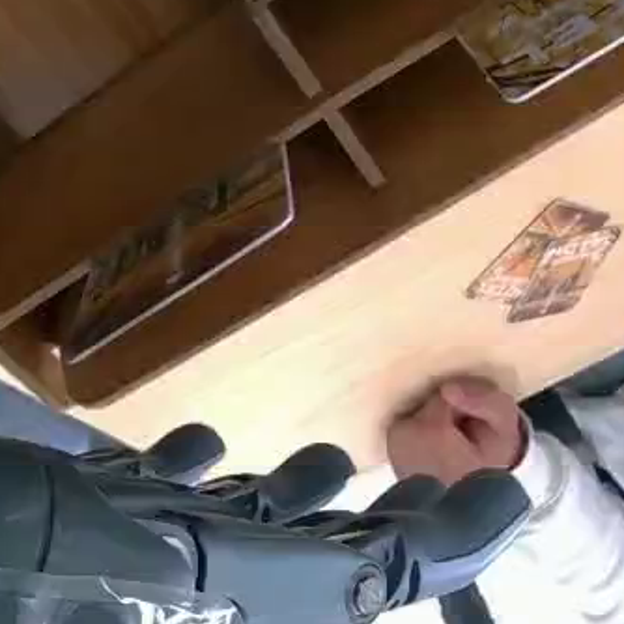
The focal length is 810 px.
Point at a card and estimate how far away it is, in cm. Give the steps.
Location: (565, 219)
Edge pixels: (477, 298), (584, 208)
Size in pixels = √((584 - 477)² + (298 - 208)²) = 140 px
Actual size ≈ 8.5 cm
Depth = focal length · actual size / size in pixels = 810 · 8.5 / 140 = 49.2 cm
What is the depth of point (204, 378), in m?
0.48
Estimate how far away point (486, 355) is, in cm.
57.8
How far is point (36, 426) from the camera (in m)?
1.92
